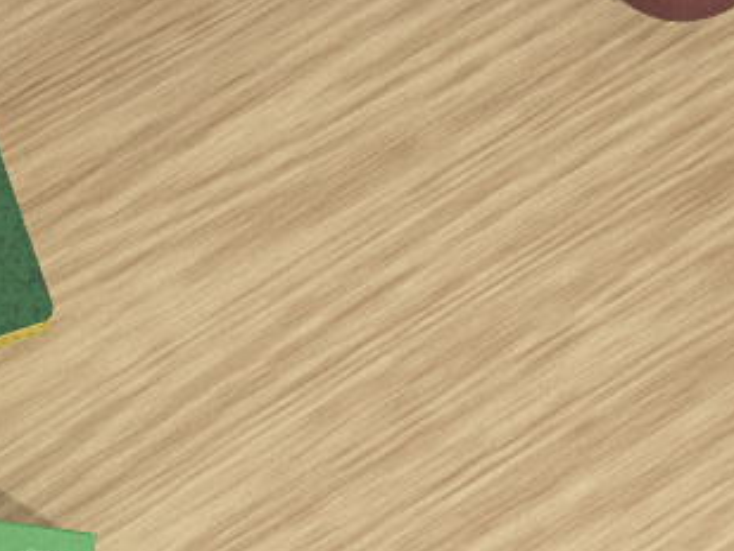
> What depth would a depth sensor at the camera report for the spot at pixel (203, 283)? Measure in centimetres.
73.1 cm
> What distance separates the spot at pixel (15, 243) from the camera? Measure in centimetres.
69.6 cm
> distance from camera to the spot at pixel (58, 65)? Measure in centimetres.
73.8 cm
> What's the z-distance of the spot at pixel (269, 39) from the camera? Measure in centimetres.
75.0 cm
> depth from camera for the spot at pixel (96, 129)
Measure in centimetres.
73.6 cm
> How far does the spot at pixel (663, 274) lie from the point of view of this shot? Measure in centimetres.
75.2 cm
> What is the direct line distance between the spot at pixel (96, 129) and the spot at pixel (58, 65)? Measure in centimetres.
2.4 cm
